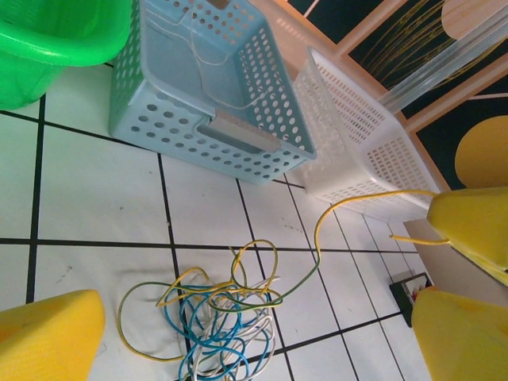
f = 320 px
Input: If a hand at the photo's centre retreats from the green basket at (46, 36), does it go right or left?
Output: right
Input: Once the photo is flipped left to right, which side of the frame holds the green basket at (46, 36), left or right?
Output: right
